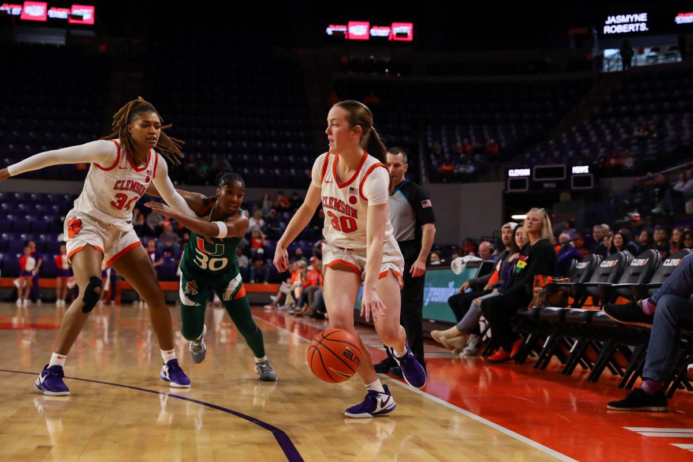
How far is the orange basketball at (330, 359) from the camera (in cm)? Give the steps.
Edge pixels: (306, 356), (362, 356)
True size ≈ 27.1 cm
Size in pixels = 362 − 306 = 56 px
Focal length ≈ 710 px
Distance = focal length × true size ÷ size in pixels = 710 × 27.1 ÷ 56 = 343.6 cm
